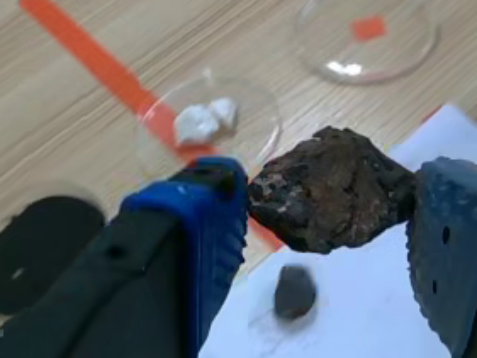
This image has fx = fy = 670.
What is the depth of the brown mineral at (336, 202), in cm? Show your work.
Physical size ≈ 2.6 cm
Opposite edges: (301, 143), (362, 244)
Size in pixels = sqrt((362 - 301)^2 + (244 - 143)^2) = 118 px
Depth = focal length * physical size / size in pixels = 670 * 2.6 / 118 = 14.8 cm
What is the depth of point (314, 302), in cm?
33.7
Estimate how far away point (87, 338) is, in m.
0.082
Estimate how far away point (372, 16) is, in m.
0.445
